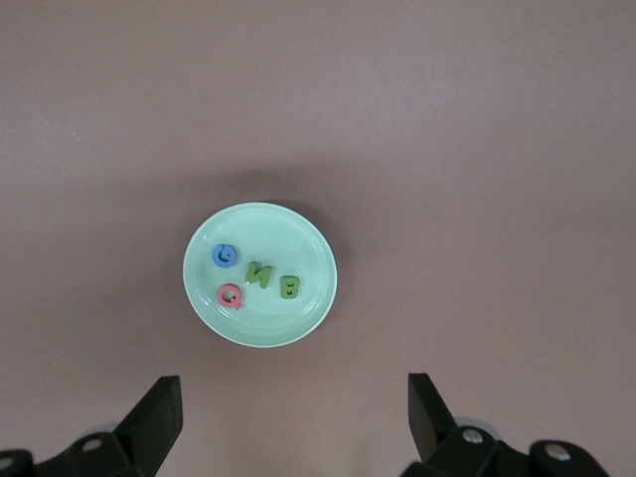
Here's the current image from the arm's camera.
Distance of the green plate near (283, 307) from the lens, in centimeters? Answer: 52.9 cm.
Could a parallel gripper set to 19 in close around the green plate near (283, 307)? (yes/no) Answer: Yes.
